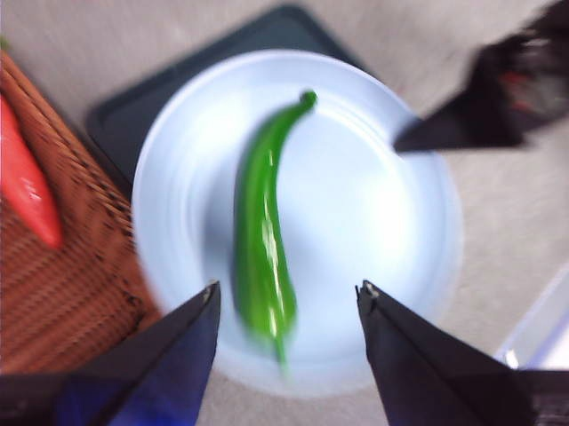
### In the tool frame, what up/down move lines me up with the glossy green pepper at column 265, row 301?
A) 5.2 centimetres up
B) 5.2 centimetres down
B) 5.2 centimetres down

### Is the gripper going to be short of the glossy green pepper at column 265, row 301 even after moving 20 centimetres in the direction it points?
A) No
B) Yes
A) No

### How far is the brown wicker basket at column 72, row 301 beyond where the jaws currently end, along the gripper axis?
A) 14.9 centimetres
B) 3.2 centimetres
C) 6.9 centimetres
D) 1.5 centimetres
A) 14.9 centimetres

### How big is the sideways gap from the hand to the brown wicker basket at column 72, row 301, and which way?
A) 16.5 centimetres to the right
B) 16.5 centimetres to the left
B) 16.5 centimetres to the left

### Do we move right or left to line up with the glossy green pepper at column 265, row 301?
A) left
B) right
A) left

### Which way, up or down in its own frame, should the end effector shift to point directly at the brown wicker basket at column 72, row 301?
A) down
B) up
A) down

